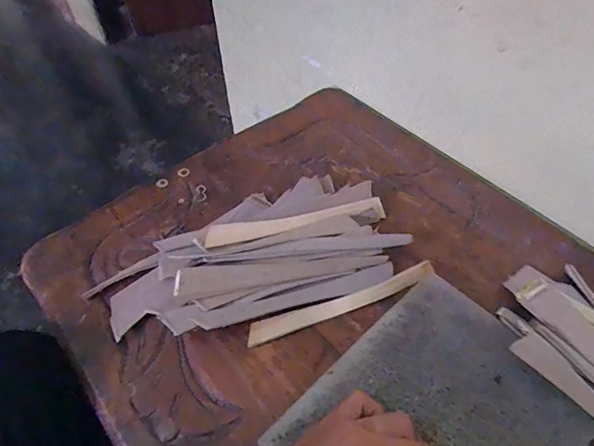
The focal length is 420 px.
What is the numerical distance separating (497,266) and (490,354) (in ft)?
0.350

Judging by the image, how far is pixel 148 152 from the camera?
111.8 centimetres

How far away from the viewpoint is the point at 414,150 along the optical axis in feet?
1.719

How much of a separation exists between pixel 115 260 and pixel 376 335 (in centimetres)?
26.1

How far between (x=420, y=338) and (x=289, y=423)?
12.9cm

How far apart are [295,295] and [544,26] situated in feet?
1.070

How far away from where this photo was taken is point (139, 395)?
342 mm

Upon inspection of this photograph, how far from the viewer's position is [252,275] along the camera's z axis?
0.384 meters

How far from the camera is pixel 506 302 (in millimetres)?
383

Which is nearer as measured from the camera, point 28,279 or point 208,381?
point 208,381

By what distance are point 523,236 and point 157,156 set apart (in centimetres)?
97.4

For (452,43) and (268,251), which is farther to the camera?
(452,43)

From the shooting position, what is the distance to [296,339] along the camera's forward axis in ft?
1.203

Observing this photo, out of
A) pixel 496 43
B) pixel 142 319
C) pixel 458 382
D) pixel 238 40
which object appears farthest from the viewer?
pixel 238 40

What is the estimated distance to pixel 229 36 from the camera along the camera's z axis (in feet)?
2.729

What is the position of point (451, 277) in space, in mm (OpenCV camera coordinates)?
(147, 52, 398)

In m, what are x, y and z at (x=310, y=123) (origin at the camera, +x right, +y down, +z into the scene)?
(0.017, -0.132, 0.555)

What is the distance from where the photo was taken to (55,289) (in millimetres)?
401

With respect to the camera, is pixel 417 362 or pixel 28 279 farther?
pixel 28 279

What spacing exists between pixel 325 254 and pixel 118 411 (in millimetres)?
219

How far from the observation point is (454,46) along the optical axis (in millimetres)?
443

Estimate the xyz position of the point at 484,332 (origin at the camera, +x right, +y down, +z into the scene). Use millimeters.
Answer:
(158, 92, 353)

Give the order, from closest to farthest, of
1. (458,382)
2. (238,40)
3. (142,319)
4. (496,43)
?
(458,382), (142,319), (496,43), (238,40)
